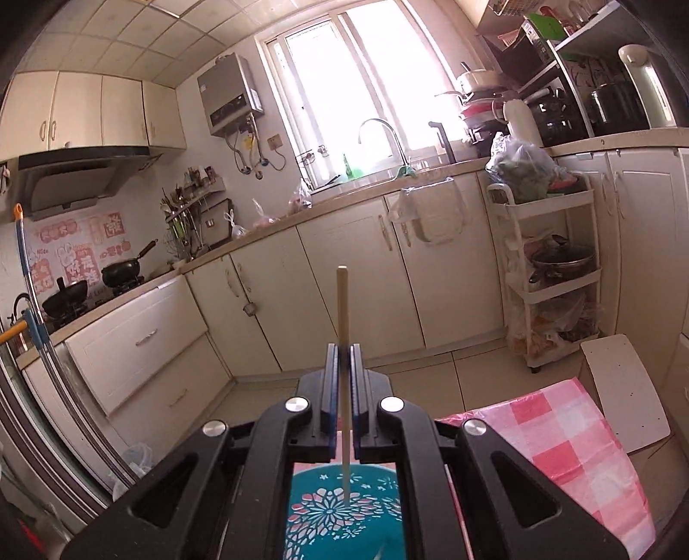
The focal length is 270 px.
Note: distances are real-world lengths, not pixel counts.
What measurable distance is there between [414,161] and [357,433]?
153.5 centimetres

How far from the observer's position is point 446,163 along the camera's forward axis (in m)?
1.255

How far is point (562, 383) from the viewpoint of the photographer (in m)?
0.271

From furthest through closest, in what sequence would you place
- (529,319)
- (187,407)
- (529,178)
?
(187,407)
(529,319)
(529,178)

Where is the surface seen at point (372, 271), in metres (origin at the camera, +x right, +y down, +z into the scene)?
(0.110, -0.069, 1.037)

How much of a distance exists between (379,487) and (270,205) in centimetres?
164.2

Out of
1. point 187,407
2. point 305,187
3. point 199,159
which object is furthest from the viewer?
point 199,159

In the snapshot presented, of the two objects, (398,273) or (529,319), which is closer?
(529,319)

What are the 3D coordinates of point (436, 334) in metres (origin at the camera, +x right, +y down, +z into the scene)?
(0.393, 0.193, 1.073)

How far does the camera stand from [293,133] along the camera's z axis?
56.45 inches

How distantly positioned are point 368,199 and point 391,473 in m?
0.930

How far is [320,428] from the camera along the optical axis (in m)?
0.073

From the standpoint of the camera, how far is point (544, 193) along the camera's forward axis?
0.571 metres

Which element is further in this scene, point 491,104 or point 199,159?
point 199,159

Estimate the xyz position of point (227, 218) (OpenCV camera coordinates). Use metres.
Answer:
(-0.748, -0.449, 1.531)

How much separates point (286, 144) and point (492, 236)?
126.9 cm

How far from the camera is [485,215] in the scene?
0.865 metres

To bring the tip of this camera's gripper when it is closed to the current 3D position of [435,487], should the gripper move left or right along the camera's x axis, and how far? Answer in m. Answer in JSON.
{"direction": "right", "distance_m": 0.020}

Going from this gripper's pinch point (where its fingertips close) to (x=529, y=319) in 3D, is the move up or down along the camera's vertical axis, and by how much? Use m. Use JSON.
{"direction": "down", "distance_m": 0.068}

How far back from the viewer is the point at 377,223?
3.191 feet

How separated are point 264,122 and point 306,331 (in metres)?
1.309

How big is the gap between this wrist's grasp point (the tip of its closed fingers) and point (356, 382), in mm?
37

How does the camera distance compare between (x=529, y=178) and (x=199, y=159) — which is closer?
(x=529, y=178)

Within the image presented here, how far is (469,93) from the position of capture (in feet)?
3.157

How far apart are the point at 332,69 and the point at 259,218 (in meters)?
1.106

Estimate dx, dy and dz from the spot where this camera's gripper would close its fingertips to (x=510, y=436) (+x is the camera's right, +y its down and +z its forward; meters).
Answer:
(0.209, 0.151, 0.120)

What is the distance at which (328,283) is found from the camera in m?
1.095
